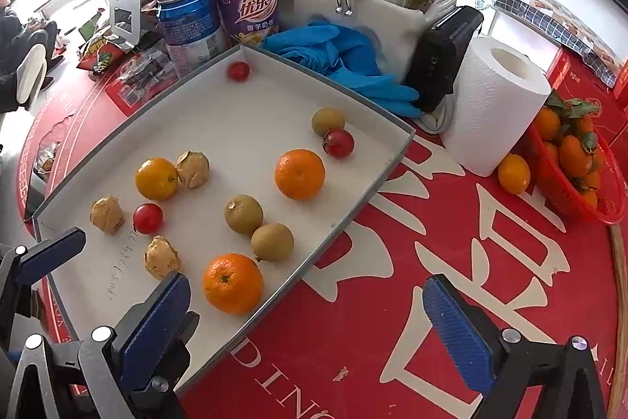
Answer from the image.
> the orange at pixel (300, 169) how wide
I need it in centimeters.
3.4 cm
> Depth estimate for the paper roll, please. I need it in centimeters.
15.6 cm
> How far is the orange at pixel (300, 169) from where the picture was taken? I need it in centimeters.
18.7 cm
